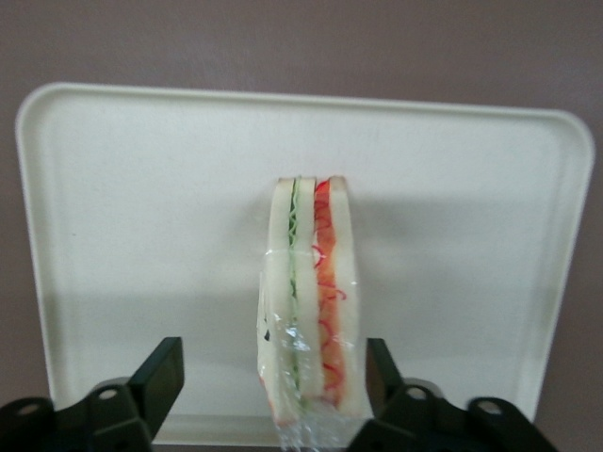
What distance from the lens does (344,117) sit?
0.240 meters

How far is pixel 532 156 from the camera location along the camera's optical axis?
0.816ft

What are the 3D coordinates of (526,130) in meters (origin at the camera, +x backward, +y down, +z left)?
(-0.245, -0.068, -0.150)

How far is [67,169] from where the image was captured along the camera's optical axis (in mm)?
242

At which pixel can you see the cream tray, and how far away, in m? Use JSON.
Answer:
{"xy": [122, 188], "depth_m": 0.247}

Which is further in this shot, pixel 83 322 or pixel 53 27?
pixel 83 322

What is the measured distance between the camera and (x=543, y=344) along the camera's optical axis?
283 mm

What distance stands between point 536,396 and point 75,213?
1.238ft

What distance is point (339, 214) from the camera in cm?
22.0

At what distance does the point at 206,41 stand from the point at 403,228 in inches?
7.01

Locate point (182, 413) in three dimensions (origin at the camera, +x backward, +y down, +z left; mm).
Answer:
(-289, 145, 97)

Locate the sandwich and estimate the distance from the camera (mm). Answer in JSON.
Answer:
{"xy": [312, 312], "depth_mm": 194}

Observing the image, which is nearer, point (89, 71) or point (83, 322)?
point (89, 71)

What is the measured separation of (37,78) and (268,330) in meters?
0.215

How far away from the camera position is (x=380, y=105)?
237 mm

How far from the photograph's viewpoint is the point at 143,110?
9.27 inches

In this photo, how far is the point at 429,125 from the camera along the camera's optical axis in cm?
24.2

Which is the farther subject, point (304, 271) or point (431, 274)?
point (431, 274)

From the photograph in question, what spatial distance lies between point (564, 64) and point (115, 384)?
0.992 ft
